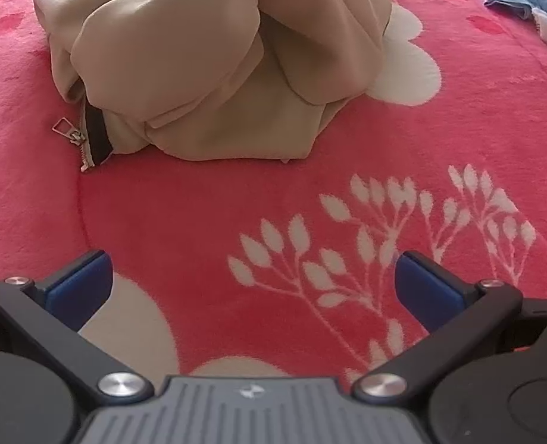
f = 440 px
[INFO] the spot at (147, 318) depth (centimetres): 22.3
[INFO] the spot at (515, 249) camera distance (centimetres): 26.7
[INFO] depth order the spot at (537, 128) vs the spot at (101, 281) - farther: spot at (537, 128)
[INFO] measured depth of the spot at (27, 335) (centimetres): 6.9
